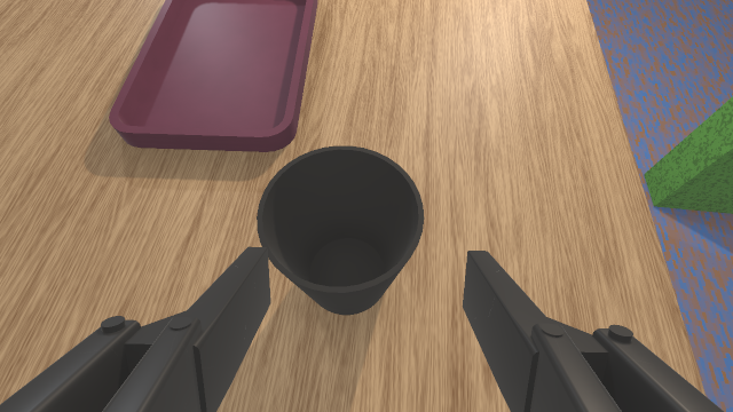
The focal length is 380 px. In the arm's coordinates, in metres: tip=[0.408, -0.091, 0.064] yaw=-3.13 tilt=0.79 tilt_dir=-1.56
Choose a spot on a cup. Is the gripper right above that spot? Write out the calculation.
Cup: at (340, 224)
Where the gripper would land if it went straight down: (365, 346)
Error right in the image ≈ -0.020 m
Error up in the image ≈ 0.084 m
Image right, in the arm's axes = (cos(yaw), sin(yaw)) = (cos(-3.13), sin(-3.13)) = (-1.000, -0.012)
Image up, in the arm's axes = (-sin(yaw), cos(yaw)) = (0.012, -1.000)
Move = error right × image right + error up × image up = -0.020 × (-1.000, -0.012) + 0.084 × (0.012, -1.000) = (0.021, -0.084) m
Target = tip + move = (0.408, -0.091) + (0.021, -0.084) = (0.429, -0.175) m
Length of the move = √(0.021² + (-0.084)²) = 0.087 m
Lined up (within 0.02 m)? 0.087 ≥ 0.02, so no
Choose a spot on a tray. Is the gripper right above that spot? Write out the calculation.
Tray: at (219, 77)
Where the gripper would land if it went straight down: (365, 346)
Error right in the image ≈ -0.157 m
Error up in the image ≈ 0.265 m
Image right, in the arm's axes = (cos(yaw), sin(yaw)) = (cos(-3.13), sin(-3.13)) = (-1.000, -0.012)
Image up, in the arm's axes = (-sin(yaw), cos(yaw)) = (0.012, -1.000)
Move = error right × image right + error up × image up = -0.157 × (-1.000, -0.012) + 0.265 × (0.012, -1.000) = (0.160, -0.263) m
Target = tip + move = (0.408, -0.091) + (0.160, -0.263) = (0.568, -0.354) m
Length of the move = √(0.160² + (-0.263)²) = 0.308 m
Lined up (within 0.02 m)? 0.308 ≥ 0.02, so no
